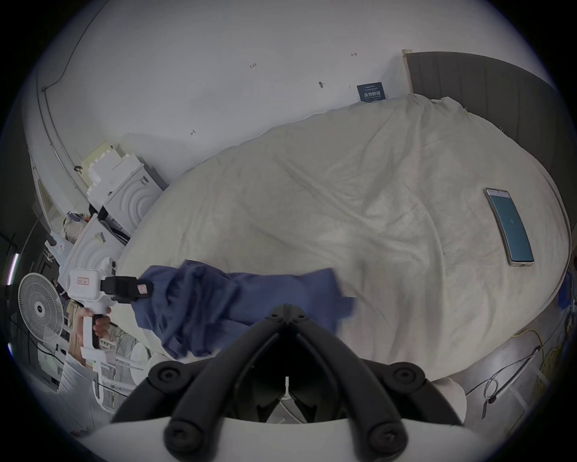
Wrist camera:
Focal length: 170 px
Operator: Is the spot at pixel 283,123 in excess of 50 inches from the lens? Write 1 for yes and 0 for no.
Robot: 0
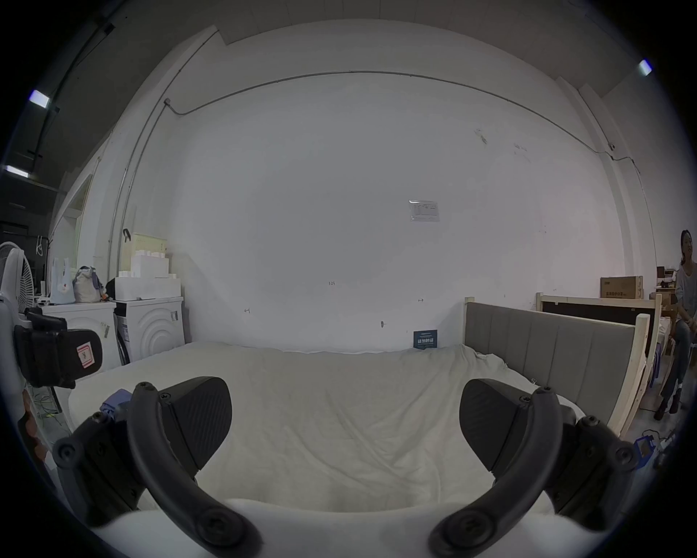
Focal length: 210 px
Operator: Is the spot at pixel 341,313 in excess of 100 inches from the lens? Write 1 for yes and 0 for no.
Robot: 0
